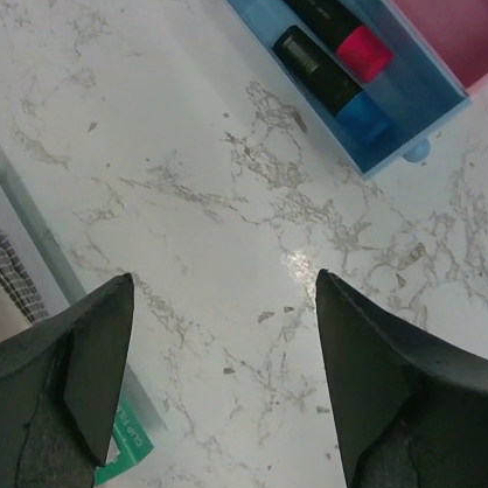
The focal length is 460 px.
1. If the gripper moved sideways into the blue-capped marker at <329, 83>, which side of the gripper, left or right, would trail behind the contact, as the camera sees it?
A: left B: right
A
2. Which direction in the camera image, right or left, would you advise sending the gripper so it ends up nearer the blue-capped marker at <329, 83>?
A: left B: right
B
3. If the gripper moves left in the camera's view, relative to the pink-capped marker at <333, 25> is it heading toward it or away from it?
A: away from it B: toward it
A
